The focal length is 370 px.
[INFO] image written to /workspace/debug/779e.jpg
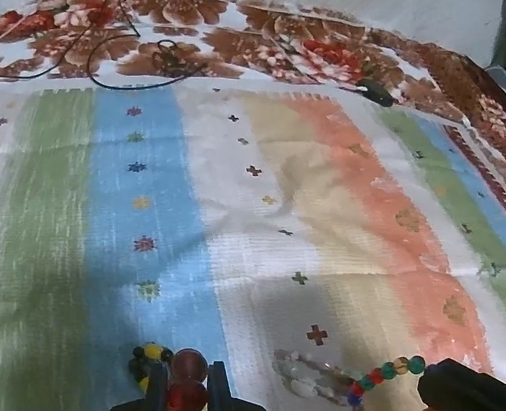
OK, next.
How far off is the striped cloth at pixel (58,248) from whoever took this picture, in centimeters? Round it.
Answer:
The depth is 31 centimeters.
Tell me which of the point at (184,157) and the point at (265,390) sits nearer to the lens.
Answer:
The point at (265,390) is closer to the camera.
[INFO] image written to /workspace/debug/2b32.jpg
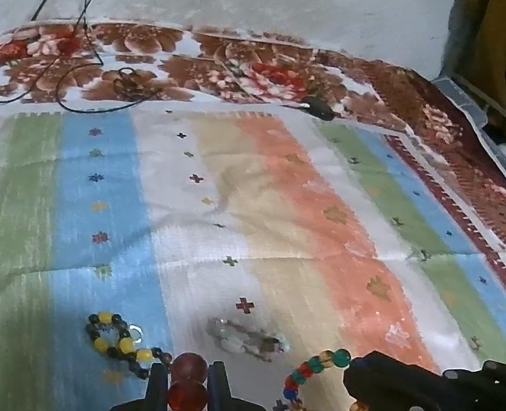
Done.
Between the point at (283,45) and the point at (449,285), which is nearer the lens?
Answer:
The point at (449,285) sits closer.
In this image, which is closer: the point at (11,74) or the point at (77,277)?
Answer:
The nearer one is the point at (77,277).
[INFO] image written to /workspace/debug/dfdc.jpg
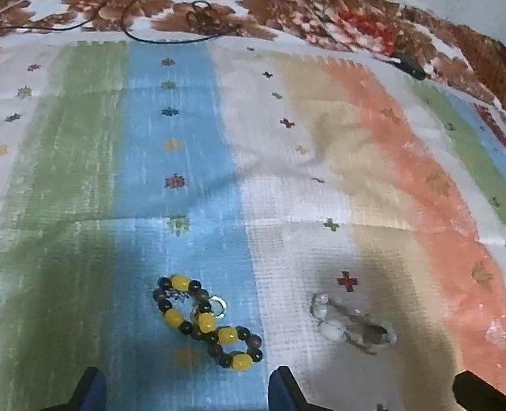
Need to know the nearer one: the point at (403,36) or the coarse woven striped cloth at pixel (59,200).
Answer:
The coarse woven striped cloth at pixel (59,200) is in front.
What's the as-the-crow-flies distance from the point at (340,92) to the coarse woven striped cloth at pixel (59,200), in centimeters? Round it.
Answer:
It comes to 43 centimeters.
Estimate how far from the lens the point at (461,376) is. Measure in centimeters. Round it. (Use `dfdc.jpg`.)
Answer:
About 15 centimeters from the camera.
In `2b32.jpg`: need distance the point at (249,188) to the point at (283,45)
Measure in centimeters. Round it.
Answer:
It comes to 67 centimeters.
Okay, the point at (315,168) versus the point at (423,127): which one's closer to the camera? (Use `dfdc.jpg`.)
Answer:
Closer: the point at (315,168)
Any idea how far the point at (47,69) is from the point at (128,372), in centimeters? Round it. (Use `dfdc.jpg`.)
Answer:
44 centimeters
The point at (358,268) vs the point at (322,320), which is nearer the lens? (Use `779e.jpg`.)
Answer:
That would be the point at (322,320).
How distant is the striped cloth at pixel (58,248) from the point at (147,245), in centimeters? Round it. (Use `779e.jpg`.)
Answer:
That's roughly 9 centimeters.
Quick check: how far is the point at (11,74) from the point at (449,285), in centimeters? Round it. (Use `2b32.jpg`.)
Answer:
Approximately 93 centimeters.
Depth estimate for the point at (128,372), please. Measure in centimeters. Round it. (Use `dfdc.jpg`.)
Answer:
About 22 centimeters from the camera.
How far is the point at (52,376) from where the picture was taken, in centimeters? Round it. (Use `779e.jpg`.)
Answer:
The point at (52,376) sits about 22 centimeters away.
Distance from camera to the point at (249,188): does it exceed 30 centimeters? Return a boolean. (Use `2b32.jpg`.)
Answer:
true
